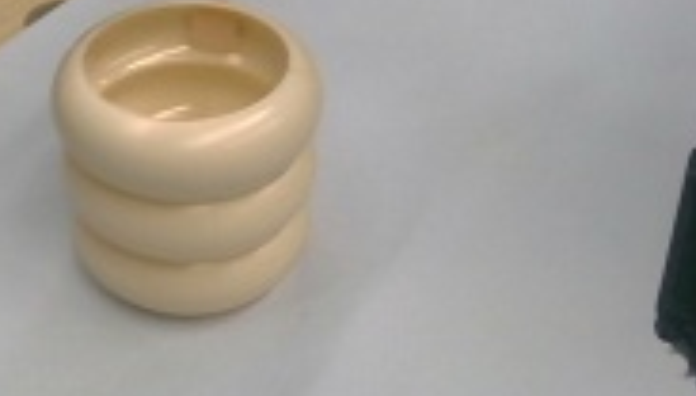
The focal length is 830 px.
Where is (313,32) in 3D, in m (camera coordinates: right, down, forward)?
(-0.021, -0.100, 0.499)

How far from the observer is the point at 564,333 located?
1.180 feet

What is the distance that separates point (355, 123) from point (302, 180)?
0.123m

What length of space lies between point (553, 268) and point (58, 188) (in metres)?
0.226

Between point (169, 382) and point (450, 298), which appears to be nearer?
point (169, 382)

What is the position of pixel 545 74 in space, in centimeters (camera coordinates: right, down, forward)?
(10.8, -7.0, 48.9)

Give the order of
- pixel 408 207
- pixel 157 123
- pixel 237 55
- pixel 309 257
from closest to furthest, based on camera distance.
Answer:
pixel 157 123
pixel 237 55
pixel 309 257
pixel 408 207

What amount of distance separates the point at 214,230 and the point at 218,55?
0.087m

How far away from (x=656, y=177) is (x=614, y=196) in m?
0.029

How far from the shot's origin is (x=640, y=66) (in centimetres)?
50.4

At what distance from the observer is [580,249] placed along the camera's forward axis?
394 mm

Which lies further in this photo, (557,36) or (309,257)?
(557,36)

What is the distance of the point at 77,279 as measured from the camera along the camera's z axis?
1.128 ft

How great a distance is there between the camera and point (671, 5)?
55.7 cm

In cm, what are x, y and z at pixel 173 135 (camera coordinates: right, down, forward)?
(-5.9, -2.1, 27.4)

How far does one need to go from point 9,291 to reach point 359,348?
0.482 feet

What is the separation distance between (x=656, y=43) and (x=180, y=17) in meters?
0.311

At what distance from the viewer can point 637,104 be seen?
47.7 centimetres

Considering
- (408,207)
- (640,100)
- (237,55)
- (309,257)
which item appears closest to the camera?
(237,55)

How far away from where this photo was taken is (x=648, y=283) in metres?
0.385

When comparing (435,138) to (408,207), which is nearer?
(408,207)

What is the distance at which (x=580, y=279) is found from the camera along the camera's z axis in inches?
14.99

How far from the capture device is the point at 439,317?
356 mm
